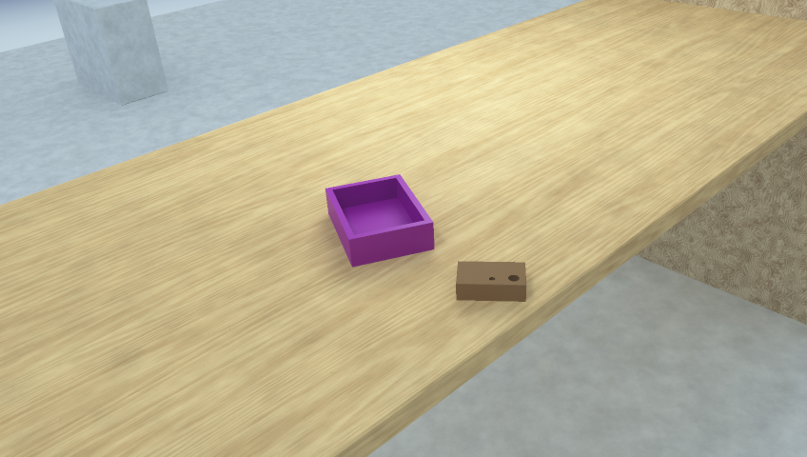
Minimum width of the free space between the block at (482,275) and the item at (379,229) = 0.063m
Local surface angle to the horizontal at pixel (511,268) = 0 deg
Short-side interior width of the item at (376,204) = 0.084m
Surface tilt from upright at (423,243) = 0 deg
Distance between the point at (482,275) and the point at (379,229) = 0.135m
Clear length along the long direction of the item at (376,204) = 0.118m
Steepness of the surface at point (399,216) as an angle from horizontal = 0 deg
